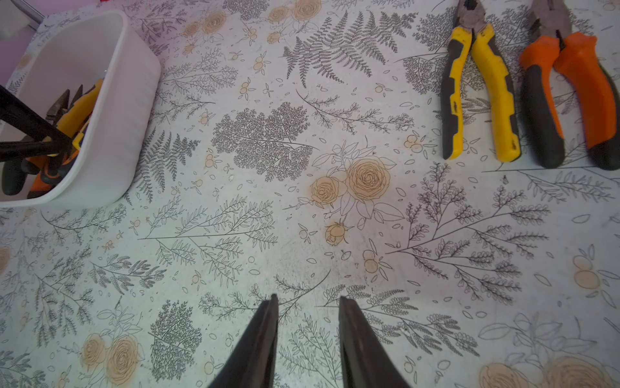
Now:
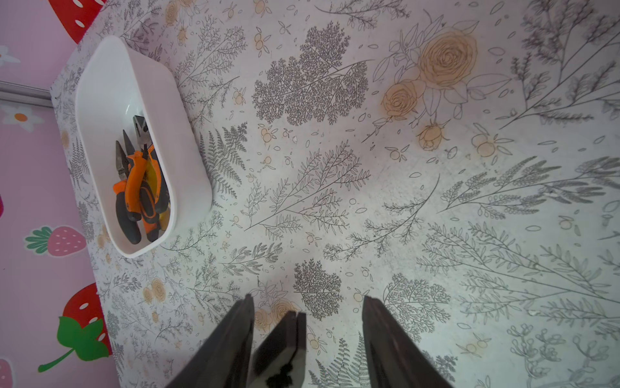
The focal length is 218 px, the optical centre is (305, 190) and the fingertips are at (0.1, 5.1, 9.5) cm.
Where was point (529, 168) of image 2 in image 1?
[396, 299]
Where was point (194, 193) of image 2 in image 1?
[110, 175]
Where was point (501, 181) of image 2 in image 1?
[373, 301]
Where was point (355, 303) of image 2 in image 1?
[202, 375]
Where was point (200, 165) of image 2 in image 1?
[135, 154]
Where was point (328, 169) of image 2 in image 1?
[245, 218]
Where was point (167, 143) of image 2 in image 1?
[109, 117]
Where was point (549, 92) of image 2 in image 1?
[425, 242]
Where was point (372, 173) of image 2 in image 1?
[279, 241]
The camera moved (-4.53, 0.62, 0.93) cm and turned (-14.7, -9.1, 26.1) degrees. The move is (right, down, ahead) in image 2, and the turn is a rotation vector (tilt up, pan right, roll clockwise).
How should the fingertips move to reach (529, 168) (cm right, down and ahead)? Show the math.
Same point in image 1: (396, 299)
Lens distortion: small
With the camera's turn undone = (396, 299) rotated by (14.7, 9.1, -26.1) degrees = (460, 186)
Disparity in x = 460 - 529 = -69 px
Pixels from centre = 460 - 305 = 155 px
Depth = (focal length · move right - pixels from centre · move ahead) / disparity = (218 · (-4.53) - 155 · 0.93) / (-69) = (-987.54 - 144.15) / (-69) = -1131.69 / (-69) = 16.4 cm
Right of the camera ≈ 17.0 cm
Down from the camera ≈ -1.5 cm
Offset = (right, down, depth) - fingertips = (17.0, -1.5, 16.4) - (0.1, 5.1, 9.5) = (16.9, -6.6, 6.9) cm
Between the fingers? no
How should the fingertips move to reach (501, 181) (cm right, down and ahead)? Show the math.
Same point in image 1: (373, 301)
Lens distortion: small
With the camera's turn undone = (373, 301) rotated by (14.7, 9.1, -26.1) degrees = (436, 197)
Disparity in x = 436 - 501 = -65 px
Pixels from centre = 436 - 305 = 131 px
Depth = (focal length · move right - pixels from centre · move ahead) / disparity = (218 · (-4.53) - 131 · 0.93) / (-65) = (-987.54 - 121.83) / (-65) = -1109.37 / (-65) = 17.1 cm
Right of the camera ≈ 15.5 cm
Down from the camera ≈ -0.6 cm
Offset = (right, down, depth) - fingertips = (15.5, -0.6, 17.1) - (0.1, 5.1, 9.5) = (15.4, -5.7, 7.6) cm
Between the fingers? no
